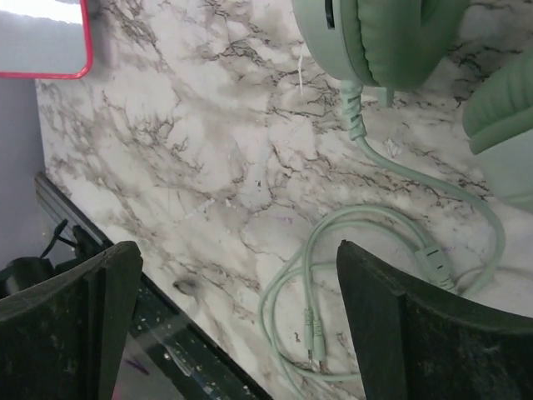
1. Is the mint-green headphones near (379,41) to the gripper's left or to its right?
right
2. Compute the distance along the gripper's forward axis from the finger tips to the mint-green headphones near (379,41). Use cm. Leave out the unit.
3.7
